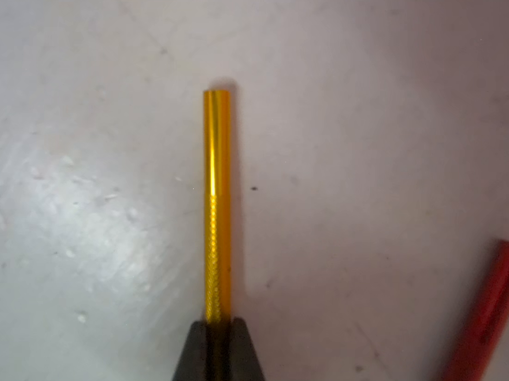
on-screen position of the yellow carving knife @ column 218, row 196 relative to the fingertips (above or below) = Above
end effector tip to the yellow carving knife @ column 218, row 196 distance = 4.2 cm
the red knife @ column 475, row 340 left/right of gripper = Right
